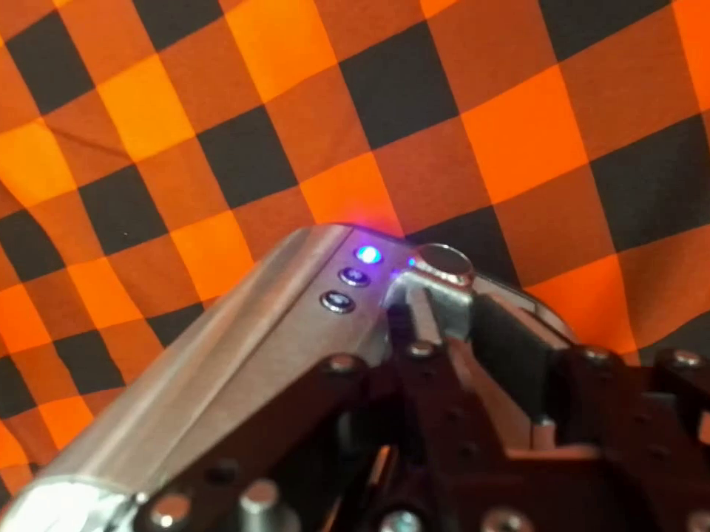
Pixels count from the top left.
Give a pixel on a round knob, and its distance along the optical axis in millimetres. (x=443, y=263), 188 millimetres
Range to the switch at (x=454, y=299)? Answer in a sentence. The range from the camera to the switch at (x=454, y=299) is 176 millimetres.
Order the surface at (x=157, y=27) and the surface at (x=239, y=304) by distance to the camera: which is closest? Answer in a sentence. Between the surface at (x=157, y=27) and the surface at (x=239, y=304), the one that comes first in depth is the surface at (x=239, y=304).
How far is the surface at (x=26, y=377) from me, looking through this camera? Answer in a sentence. Seen from the camera, the surface at (x=26, y=377) lies at a depth of 373 millimetres.
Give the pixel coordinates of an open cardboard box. I can't see the open cardboard box here.
